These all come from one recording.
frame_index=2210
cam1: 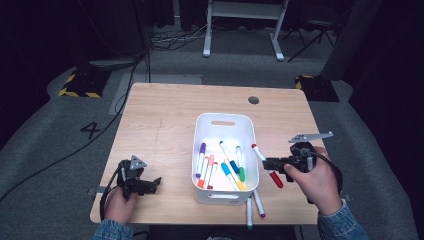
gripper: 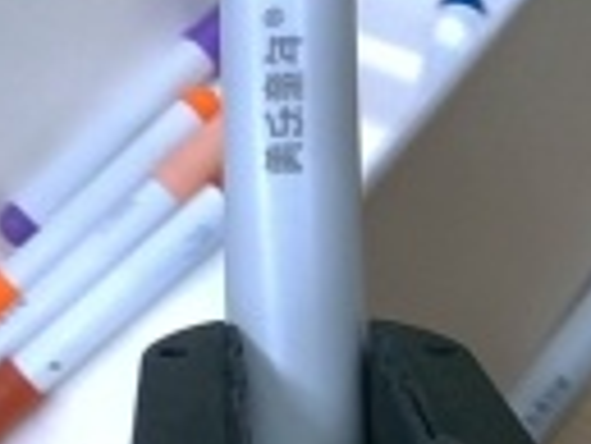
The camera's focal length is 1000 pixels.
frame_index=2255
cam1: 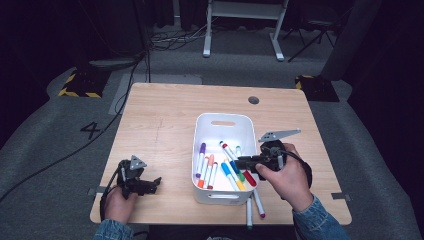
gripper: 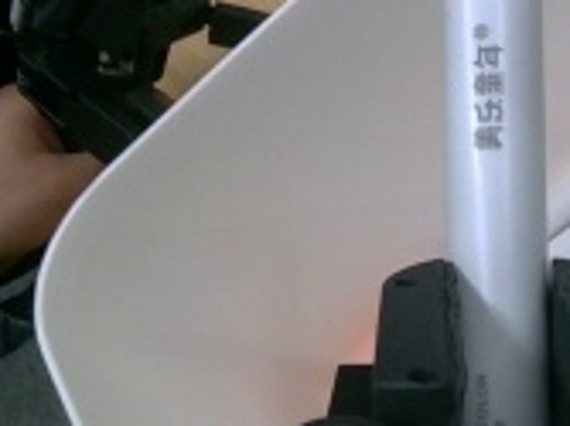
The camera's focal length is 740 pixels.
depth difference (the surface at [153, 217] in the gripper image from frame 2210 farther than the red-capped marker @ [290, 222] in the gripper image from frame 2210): 208 mm
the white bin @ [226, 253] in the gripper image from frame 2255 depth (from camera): 226 mm
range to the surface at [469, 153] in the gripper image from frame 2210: 156 mm
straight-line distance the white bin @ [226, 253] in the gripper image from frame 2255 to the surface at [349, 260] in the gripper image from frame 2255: 48 mm
